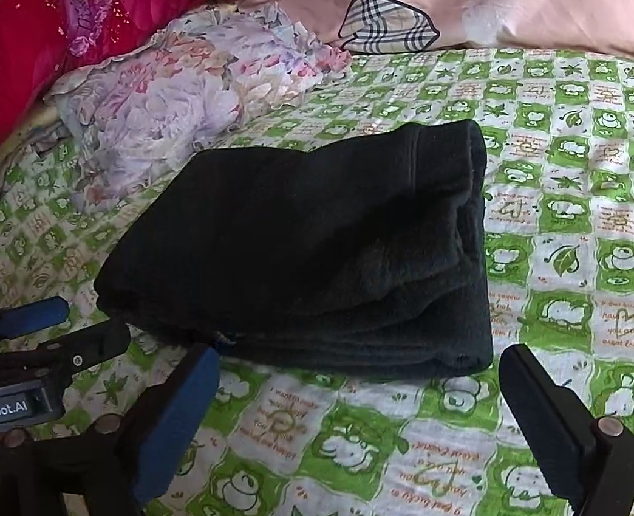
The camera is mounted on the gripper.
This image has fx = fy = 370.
Camera distance of the spot at pixel [158, 224]?

24.6 cm

Camera distance of the spot at pixel [209, 247]?

22.0 cm

Camera distance of the spot at pixel [141, 240]?

23.7 cm

Camera distance of the spot at pixel [159, 180]?

45.2 cm

